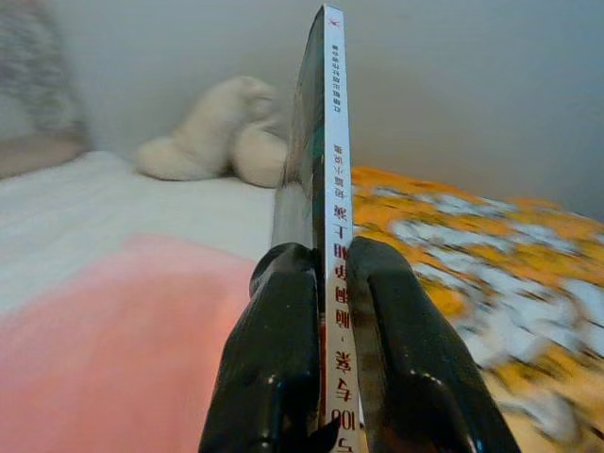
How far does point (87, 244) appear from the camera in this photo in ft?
2.01

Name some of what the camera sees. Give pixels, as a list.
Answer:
- thin book (321, 142)

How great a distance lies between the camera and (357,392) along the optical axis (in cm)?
7.6

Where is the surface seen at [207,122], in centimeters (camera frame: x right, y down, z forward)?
(-24.6, -26.8, 101.3)

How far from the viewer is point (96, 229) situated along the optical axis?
67.3cm

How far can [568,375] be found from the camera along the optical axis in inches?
15.30

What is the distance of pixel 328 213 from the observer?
9.6 centimetres

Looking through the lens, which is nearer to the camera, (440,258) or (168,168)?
(440,258)

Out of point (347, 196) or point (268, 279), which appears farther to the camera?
point (347, 196)

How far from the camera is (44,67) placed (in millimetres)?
1047

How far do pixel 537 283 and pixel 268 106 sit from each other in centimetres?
75.4

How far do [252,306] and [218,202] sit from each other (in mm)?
823

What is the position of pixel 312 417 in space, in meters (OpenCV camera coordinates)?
(0.002, 0.031, 0.062)

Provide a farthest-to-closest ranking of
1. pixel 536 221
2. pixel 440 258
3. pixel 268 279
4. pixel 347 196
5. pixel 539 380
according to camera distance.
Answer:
pixel 536 221 → pixel 440 258 → pixel 539 380 → pixel 347 196 → pixel 268 279

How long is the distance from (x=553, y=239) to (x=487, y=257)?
0.26 m

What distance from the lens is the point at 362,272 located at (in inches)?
3.06

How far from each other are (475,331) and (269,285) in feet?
1.48

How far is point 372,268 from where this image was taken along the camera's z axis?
0.08 m
